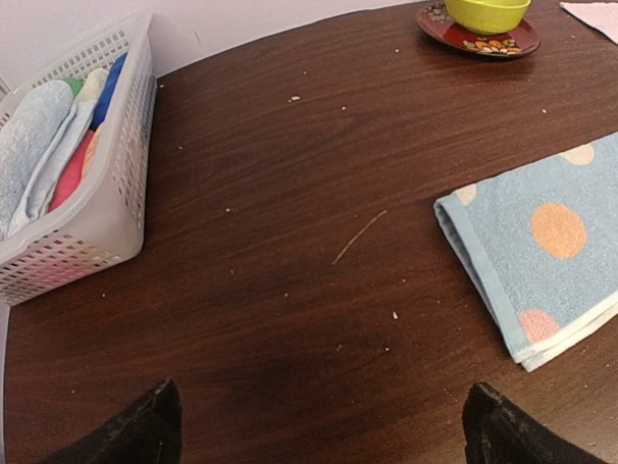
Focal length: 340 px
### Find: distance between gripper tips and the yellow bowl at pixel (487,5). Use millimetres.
Looks like 398 mm.

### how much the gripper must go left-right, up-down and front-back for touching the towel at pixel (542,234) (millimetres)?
151 mm right, 1 mm up and 121 mm forward to get there.

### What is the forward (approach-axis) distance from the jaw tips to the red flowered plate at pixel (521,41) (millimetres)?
About 333 mm along the axis.

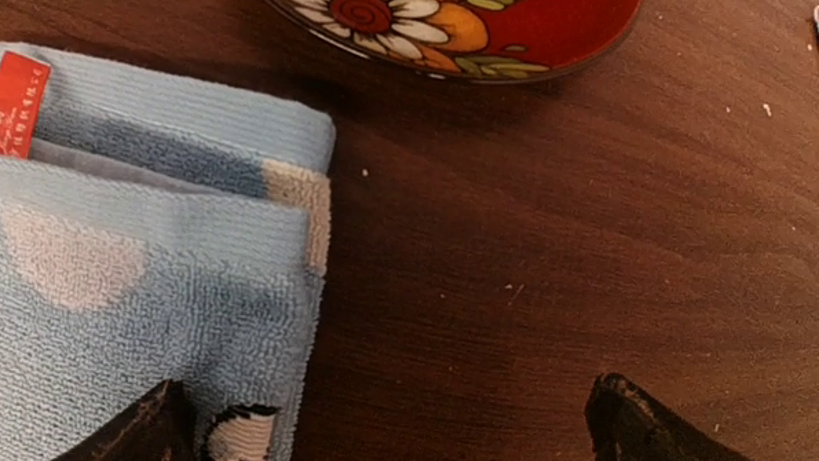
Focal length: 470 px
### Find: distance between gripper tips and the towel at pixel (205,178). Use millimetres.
Looks like 68 mm.

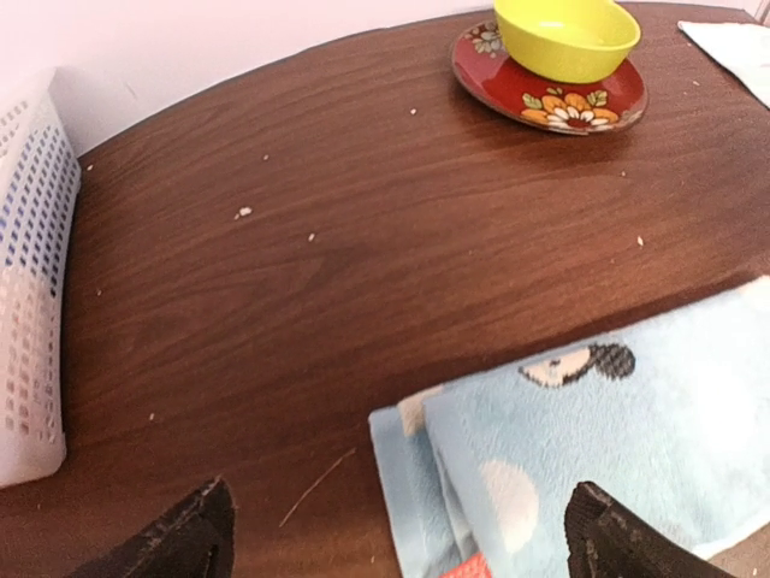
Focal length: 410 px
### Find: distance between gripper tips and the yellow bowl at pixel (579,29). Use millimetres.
Looks like 364 mm.

